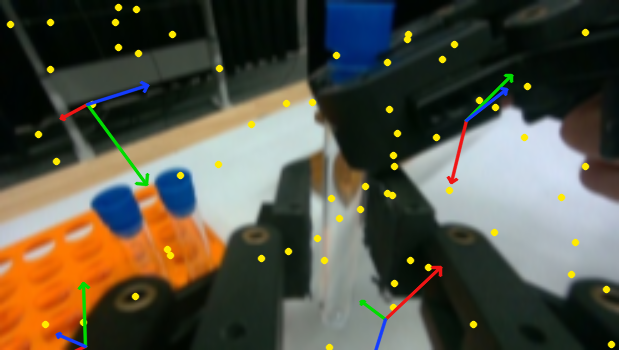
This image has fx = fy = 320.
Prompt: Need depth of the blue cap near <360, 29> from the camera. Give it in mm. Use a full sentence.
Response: From the look of it, the blue cap near <360, 29> is 63 mm from the camera.

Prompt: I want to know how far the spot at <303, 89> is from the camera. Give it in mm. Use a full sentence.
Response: The depth of the spot at <303, 89> is 568 mm.

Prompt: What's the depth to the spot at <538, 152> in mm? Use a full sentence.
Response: Seen from the camera, the spot at <538, 152> lies at a depth of 362 mm.

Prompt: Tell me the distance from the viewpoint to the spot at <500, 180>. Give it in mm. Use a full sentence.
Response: The scene depth at the spot at <500, 180> is 324 mm.

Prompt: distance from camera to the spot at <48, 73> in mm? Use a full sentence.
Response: From the lens, the spot at <48, 73> is about 1268 mm away.

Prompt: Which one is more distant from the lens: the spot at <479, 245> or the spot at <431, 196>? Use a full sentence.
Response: Between the spot at <479, 245> and the spot at <431, 196>, the one lying at greater depth is the spot at <431, 196>.

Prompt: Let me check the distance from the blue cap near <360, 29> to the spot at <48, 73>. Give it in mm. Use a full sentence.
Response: The estimated distance from the spot at <48, 73> to the blue cap near <360, 29> is 1652 mm.

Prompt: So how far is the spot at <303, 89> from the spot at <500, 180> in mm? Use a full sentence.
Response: From the spot at <303, 89> to the spot at <500, 180> it is 358 mm.

